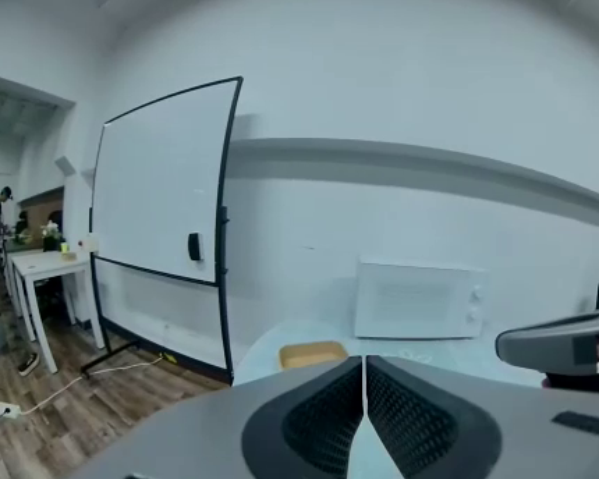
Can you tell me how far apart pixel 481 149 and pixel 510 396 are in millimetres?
1010

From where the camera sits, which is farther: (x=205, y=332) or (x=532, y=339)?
(x=205, y=332)

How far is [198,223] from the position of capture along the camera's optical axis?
2.978 ft

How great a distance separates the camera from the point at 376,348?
1.787ft

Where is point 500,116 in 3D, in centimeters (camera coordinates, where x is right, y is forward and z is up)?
(84.4, 59.3, 59.2)

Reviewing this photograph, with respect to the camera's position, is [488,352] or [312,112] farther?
[312,112]

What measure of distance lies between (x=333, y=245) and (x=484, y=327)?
768mm

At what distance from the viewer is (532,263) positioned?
65.4 cm

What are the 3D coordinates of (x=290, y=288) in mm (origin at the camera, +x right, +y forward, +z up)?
(-53, 1111, -259)

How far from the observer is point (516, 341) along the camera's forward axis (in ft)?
0.28

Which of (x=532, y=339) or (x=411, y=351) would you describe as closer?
(x=532, y=339)

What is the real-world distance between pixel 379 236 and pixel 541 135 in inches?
37.87

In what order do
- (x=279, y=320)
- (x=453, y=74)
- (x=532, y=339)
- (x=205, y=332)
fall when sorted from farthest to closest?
1. (x=205, y=332)
2. (x=279, y=320)
3. (x=453, y=74)
4. (x=532, y=339)

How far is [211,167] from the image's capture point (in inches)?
34.57

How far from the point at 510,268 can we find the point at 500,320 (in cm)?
30.0

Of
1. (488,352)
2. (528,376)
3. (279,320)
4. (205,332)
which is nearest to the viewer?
(528,376)

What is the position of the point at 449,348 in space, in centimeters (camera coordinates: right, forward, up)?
(44.5, 48.6, -34.3)

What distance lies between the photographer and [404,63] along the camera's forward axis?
733mm

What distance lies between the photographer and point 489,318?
749 millimetres

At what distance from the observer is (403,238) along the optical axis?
2.957ft

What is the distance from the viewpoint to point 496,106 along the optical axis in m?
0.60

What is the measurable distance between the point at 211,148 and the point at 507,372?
1306mm

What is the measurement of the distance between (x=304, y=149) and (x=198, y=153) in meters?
0.49
